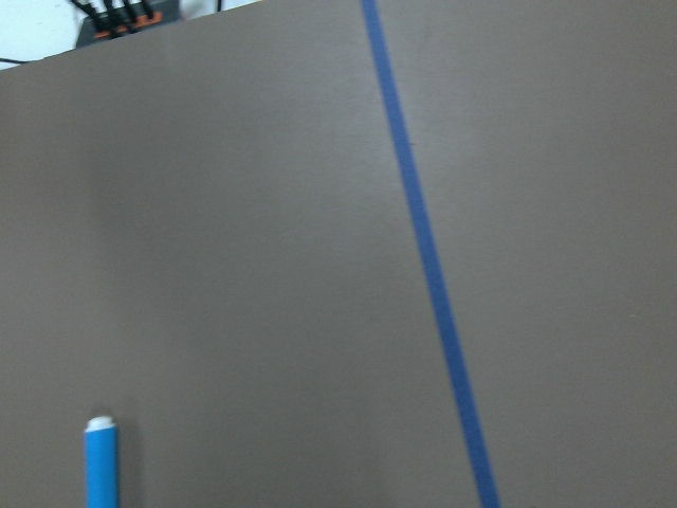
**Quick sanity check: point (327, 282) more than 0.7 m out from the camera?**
no

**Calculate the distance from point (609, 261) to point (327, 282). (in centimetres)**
About 16.5 cm apart.

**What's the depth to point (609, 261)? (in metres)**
About 0.283 m from the camera.

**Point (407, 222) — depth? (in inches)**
Roughly 11.7 in from the viewpoint.

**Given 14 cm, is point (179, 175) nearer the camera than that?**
no

